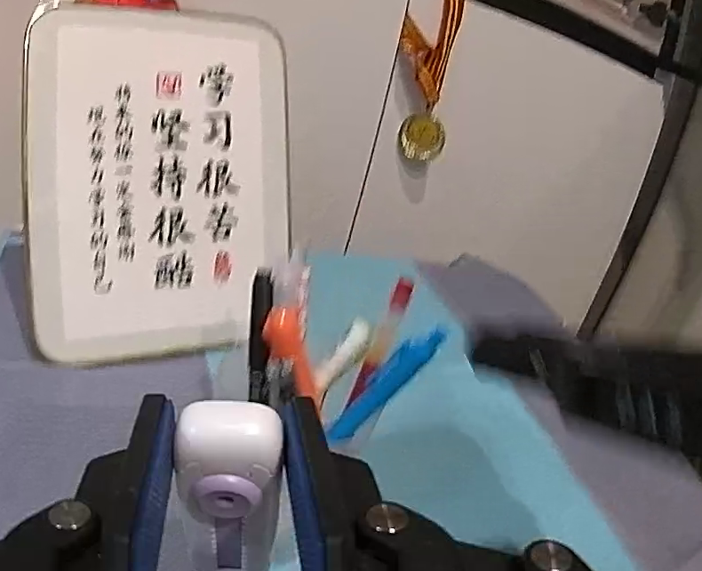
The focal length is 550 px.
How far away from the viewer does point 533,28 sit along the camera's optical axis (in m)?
0.685

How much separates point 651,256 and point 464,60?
55.9 centimetres

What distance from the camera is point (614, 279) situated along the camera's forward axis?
0.988 meters

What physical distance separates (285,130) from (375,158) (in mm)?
342

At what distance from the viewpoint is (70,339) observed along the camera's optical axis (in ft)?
1.017

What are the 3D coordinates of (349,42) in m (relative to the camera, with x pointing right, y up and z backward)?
(0.008, 0.298, -0.628)

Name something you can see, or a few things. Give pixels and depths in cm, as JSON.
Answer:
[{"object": "blue pen", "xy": [388, 383], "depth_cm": 22.1}, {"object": "orange marker", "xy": [288, 334], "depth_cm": 22.1}, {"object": "small white-and-lilac gadget", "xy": [228, 468], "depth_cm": 10.8}, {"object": "white rounded plaque", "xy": [155, 192], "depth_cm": 33.5}]

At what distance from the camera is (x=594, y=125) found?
2.599 ft

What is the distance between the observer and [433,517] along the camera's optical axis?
0.987 feet

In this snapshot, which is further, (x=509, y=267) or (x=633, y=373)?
(x=509, y=267)

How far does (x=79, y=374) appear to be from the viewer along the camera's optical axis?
309 mm

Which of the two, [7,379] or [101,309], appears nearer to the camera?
[7,379]

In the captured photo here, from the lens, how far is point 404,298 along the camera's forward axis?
0.237 meters

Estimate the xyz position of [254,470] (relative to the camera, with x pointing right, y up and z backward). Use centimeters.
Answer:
(-1.9, -3.9, -10.9)

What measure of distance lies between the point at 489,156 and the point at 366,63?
234 millimetres

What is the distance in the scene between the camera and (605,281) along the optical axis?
3.221ft

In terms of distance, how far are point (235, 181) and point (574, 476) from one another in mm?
328

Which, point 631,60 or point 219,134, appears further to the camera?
point 631,60
